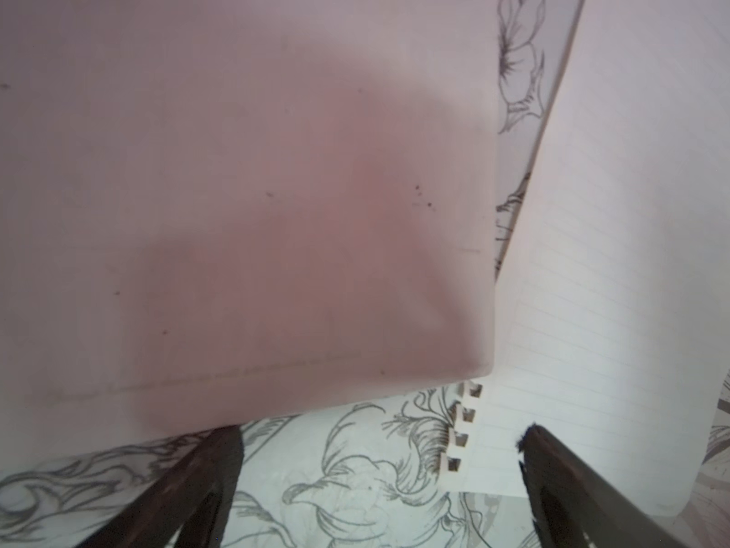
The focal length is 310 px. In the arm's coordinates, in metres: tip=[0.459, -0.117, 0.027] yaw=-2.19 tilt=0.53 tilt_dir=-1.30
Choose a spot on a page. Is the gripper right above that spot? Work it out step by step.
Page: pixel (669, 151)
Where the gripper would land: (369, 417)
Error right in the image: about 0.150 m
Error up in the image: about 0.100 m
Image right, in the arm's axes = (cos(yaw), sin(yaw)) = (cos(-2.19), sin(-2.19)) = (-0.580, -0.814)
Image up, in the arm's axes = (-sin(yaw), cos(yaw)) = (0.814, -0.580)
Move = error right * image right + error up * image up = 0.150 * (-0.580, -0.814) + 0.100 * (0.814, -0.580) = (-0.006, -0.180) m
Goal = tip + move = (0.459, -0.117) + (-0.006, -0.180) = (0.453, -0.297) m
Distance to move = sqrt((-0.006)^2 + (-0.180)^2) = 0.180 m
Lined up (within 0.02 m)? 0.180 >= 0.02, so no
